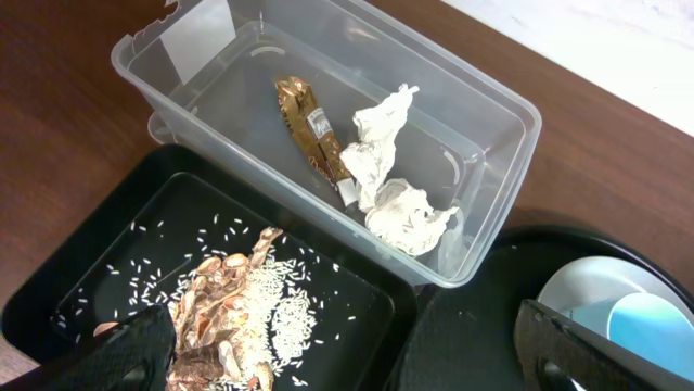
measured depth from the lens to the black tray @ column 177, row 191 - 0.335m
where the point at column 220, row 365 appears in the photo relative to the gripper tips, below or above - below
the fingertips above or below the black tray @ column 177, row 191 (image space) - below
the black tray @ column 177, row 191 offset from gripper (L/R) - left: 0.162m
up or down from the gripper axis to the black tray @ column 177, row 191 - down
